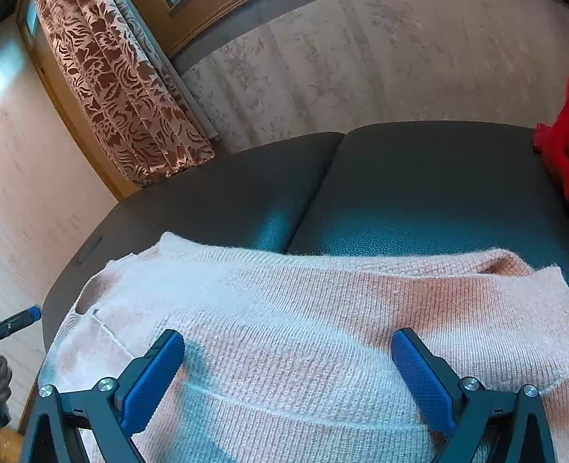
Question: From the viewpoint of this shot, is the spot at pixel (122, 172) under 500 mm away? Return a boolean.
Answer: False

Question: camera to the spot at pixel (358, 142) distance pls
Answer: 326 mm

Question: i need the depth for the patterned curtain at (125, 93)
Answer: 450 mm

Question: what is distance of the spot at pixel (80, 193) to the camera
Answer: 1223 mm

